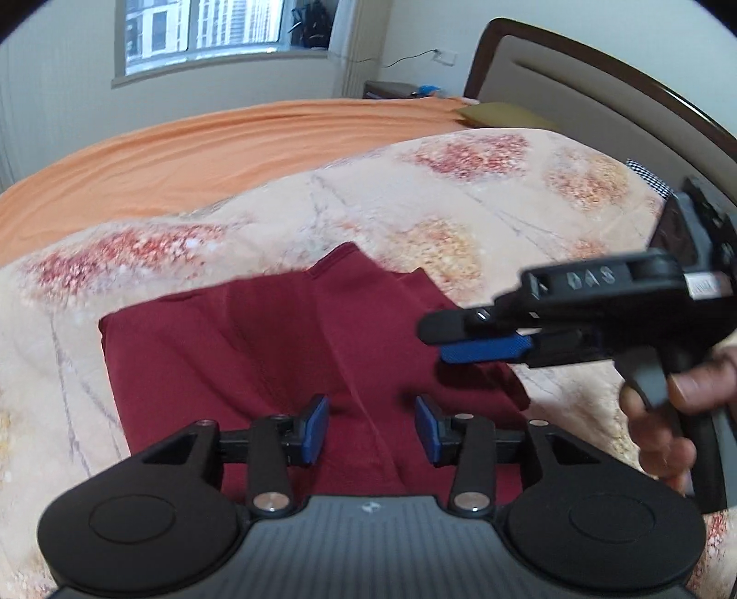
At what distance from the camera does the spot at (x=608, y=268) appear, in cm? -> 12.0
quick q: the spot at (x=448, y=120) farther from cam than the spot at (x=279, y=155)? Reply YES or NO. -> YES
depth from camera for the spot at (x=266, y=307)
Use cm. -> 21.0
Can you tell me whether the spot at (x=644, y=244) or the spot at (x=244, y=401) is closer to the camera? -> spot at (x=244, y=401)
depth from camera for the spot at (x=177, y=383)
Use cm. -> 16.9
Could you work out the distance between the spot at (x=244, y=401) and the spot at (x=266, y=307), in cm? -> 6.2
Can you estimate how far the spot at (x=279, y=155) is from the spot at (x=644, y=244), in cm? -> 82.8
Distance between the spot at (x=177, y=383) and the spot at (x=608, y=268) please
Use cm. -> 22.4
